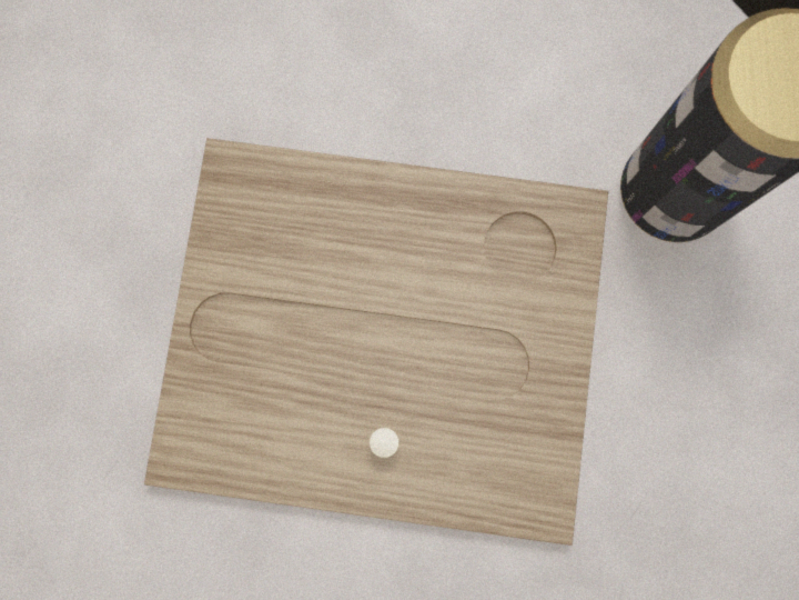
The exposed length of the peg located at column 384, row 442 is 1.4 centimetres.
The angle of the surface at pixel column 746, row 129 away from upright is 45 degrees.
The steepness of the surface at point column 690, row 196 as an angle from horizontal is 90 degrees.
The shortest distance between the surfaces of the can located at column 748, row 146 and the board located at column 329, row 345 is 0.7 centimetres.
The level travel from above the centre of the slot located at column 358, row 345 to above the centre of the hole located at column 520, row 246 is 8.9 centimetres.
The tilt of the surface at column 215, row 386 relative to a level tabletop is 0 degrees.
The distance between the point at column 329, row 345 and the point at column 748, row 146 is 20.1 centimetres.
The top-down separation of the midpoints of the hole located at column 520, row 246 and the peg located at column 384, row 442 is 11.1 centimetres.
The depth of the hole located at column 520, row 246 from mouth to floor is 0.4 centimetres.
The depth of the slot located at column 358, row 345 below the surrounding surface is 0.3 centimetres.
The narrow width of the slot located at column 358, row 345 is 3.3 centimetres.
